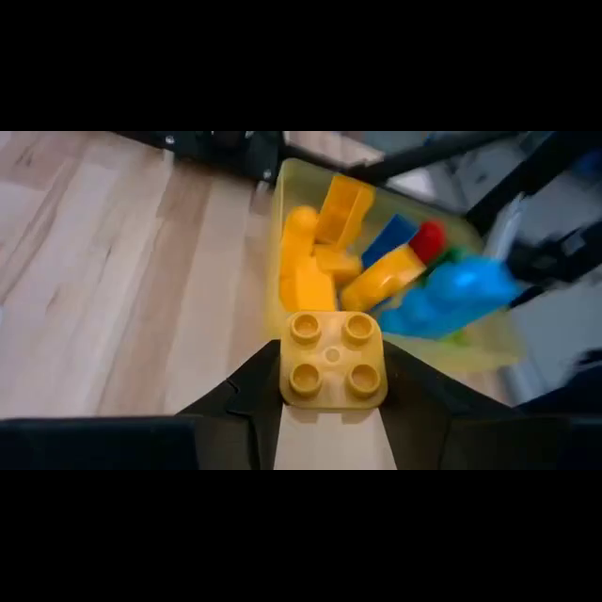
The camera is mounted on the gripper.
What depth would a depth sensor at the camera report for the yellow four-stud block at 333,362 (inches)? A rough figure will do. 4in from the camera.
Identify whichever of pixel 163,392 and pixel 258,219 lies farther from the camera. Pixel 258,219, by depth.
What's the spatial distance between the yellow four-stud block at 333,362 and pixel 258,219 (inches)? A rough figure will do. Approximately 11in.
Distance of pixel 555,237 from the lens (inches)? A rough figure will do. 22in from the camera.
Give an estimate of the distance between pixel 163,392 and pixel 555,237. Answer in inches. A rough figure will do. I get 27in.
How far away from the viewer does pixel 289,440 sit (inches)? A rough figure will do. 9in from the camera.
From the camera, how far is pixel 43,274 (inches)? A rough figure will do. Close to 9in.
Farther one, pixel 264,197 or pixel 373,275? Pixel 264,197 is the more distant one.
